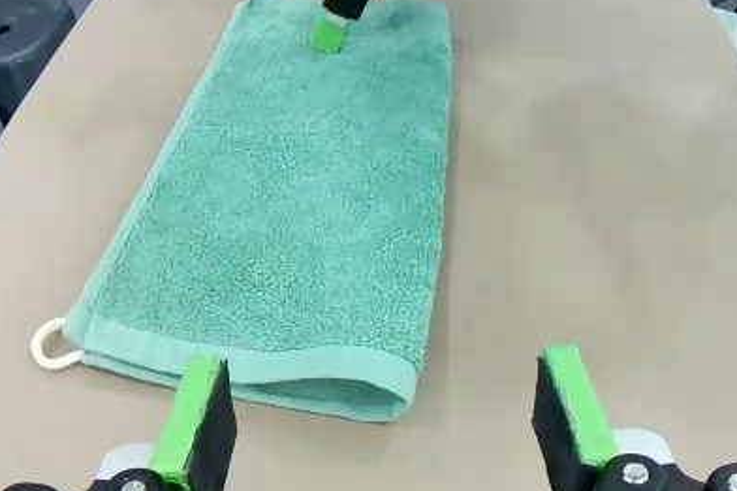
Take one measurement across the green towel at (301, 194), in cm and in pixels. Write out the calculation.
Actual size: about 17.7 cm
Opposite edges: (153, 168), (440, 219)
Size in pixels = sqrt((440 - 153)^2 + (219 - 168)^2) = 291 px
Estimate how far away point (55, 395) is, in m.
0.295
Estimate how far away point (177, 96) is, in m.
0.455
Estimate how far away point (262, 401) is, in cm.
31.1
